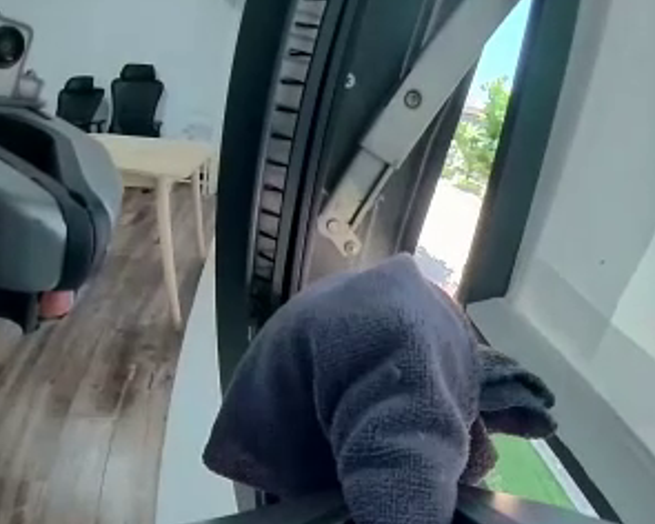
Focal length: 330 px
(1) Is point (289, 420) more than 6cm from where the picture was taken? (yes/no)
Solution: yes
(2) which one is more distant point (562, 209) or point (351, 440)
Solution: point (562, 209)
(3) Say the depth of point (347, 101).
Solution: 18.5cm
